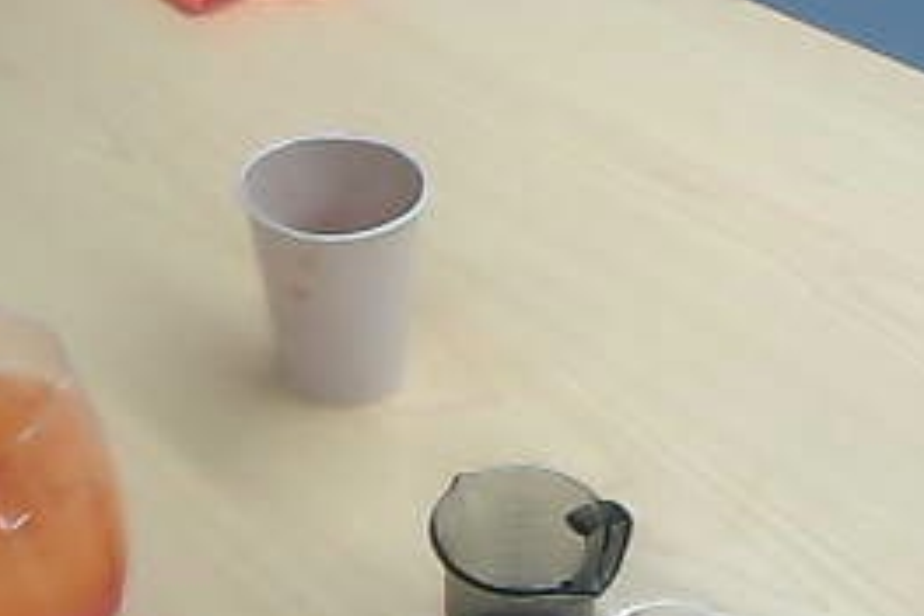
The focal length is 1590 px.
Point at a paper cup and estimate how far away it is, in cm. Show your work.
Location: (334, 204)
Edges: (334, 134), (334, 400)
Span in pixels = 400 - 134 = 266 px
Real span ≈ 10.9 cm
Distance from the camera = focal length × real span / span in pixels = 1590 × 10.9 / 266 = 65.2 cm
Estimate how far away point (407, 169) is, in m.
0.642
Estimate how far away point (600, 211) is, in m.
0.782
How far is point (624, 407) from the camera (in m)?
0.662
